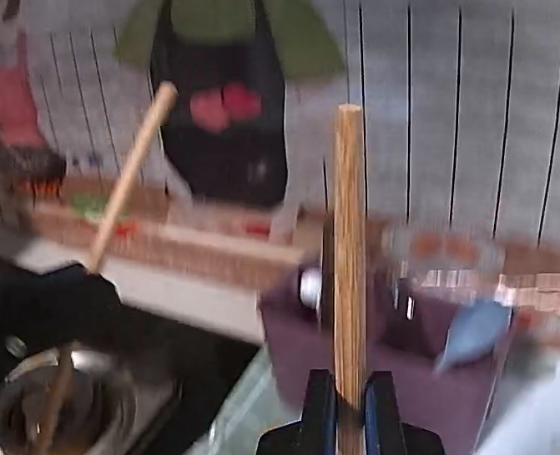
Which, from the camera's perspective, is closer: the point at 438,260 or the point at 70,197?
the point at 438,260

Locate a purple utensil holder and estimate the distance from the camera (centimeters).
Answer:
[435, 396], 32.6 centimeters

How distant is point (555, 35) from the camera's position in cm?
31.9

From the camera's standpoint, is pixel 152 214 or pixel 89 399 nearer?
pixel 89 399

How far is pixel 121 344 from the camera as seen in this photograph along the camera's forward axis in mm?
525

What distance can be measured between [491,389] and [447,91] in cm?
23.0

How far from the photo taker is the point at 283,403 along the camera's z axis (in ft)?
1.425

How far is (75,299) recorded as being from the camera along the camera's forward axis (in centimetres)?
14.5

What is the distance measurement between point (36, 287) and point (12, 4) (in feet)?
2.025

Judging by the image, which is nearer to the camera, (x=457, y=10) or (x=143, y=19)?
(x=457, y=10)

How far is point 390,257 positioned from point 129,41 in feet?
1.167

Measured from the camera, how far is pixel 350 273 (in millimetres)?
121

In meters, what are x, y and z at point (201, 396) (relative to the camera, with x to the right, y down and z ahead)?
(-0.075, 0.154, 0.451)

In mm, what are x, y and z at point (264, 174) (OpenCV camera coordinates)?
(-15, -53, 514)

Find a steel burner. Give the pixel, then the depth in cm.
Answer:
(75, 421), 39.7 cm

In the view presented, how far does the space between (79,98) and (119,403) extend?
0.368 meters

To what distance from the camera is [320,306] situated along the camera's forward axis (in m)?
0.424

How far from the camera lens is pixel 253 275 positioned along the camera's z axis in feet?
1.880

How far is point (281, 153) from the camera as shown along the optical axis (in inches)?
19.33
